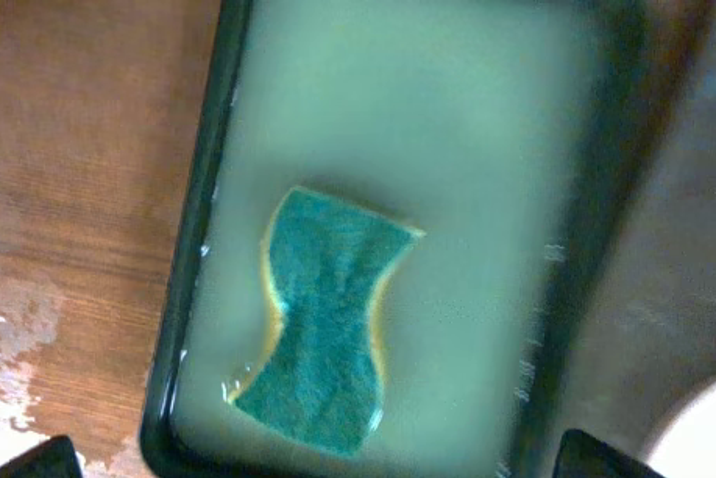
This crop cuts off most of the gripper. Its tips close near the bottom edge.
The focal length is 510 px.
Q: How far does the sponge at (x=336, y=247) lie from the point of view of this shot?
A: 9.4 in
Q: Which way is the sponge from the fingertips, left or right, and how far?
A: 0.3 in right
